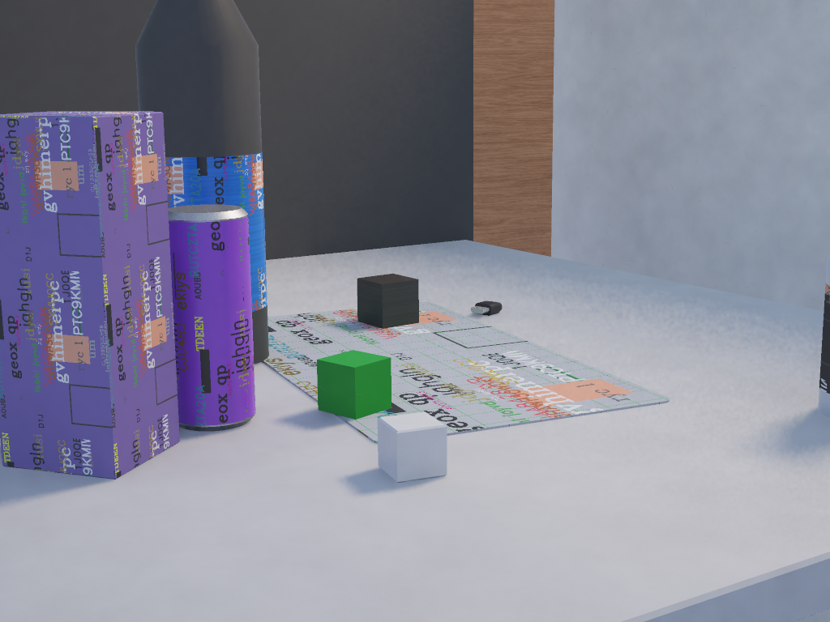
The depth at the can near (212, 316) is 27.9 inches.
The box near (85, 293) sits 24.6 inches from the camera.
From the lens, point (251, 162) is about 33.8 inches away.
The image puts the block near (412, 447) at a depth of 24.8 inches.
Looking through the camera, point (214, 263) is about 27.7 inches away.
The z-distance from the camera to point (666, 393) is 31.6 inches.
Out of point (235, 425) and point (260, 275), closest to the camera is point (235, 425).
